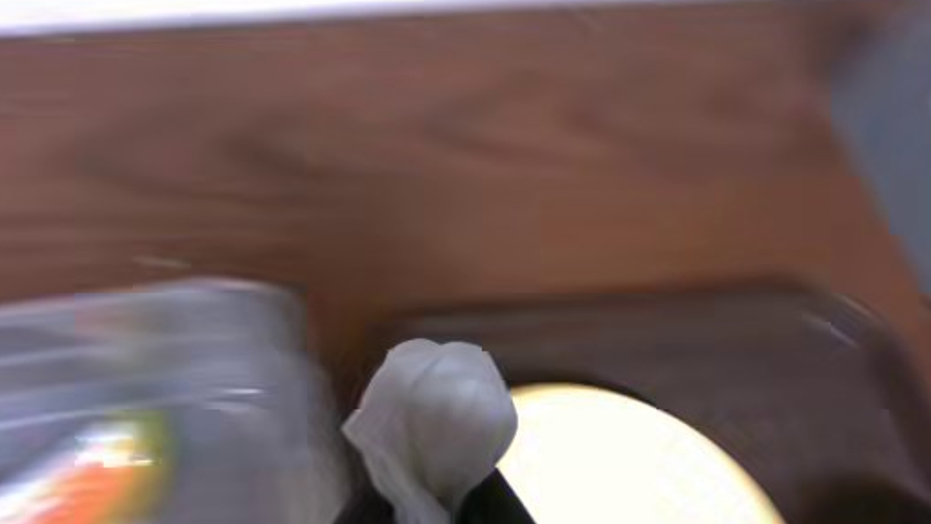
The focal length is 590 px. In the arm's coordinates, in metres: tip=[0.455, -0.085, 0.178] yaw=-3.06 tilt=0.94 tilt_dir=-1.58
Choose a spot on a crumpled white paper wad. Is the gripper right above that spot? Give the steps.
Crumpled white paper wad: pixel (433, 421)
Spot straight below the gripper: (422, 480)
Offset right in the picture: about -0.002 m
Offset up in the picture: about 0.004 m
Picture right, in the arm's axes = (cos(yaw), sin(yaw)) = (cos(-3.06), sin(-3.06)) = (-0.997, -0.082)
Picture up, in the arm's axes = (-sin(yaw), cos(yaw)) = (0.082, -0.997)
Move = offset right * picture right + offset up * picture up = -0.002 * (-0.997, -0.082) + 0.004 * (0.082, -0.997) = (0.002, -0.004) m
Goal = tip + move = (0.455, -0.085) + (0.002, -0.004) = (0.457, -0.089) m
Length of the move = sqrt(0.002^2 + (-0.004)^2) = 0.004 m
Lined up (within 0.02 m)? 0.004 < 0.02, so yes
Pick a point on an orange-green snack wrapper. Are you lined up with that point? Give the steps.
Orange-green snack wrapper: pixel (50, 501)
Spot straight below the gripper: (422, 480)
Offset right in the picture: about -0.136 m
Offset up in the picture: about 0.014 m, ignoring height (the point only appears below the landing spot because of the viewpoint)
Picture right, in the arm's axes = (cos(yaw), sin(yaw)) = (cos(-3.06), sin(-3.06)) = (-0.997, -0.082)
Picture up, in the arm's axes = (-sin(yaw), cos(yaw)) = (0.082, -0.997)
Move = offset right * picture right + offset up * picture up = -0.136 * (-0.997, -0.082) + 0.014 * (0.082, -0.997) = (0.137, -0.003) m
Goal = tip + move = (0.455, -0.085) + (0.137, -0.003) = (0.592, -0.088) m
Length of the move = sqrt(0.137^2 + (-0.003)^2) = 0.137 m
Lined up (within 0.02 m)? 0.137 >= 0.02, so no
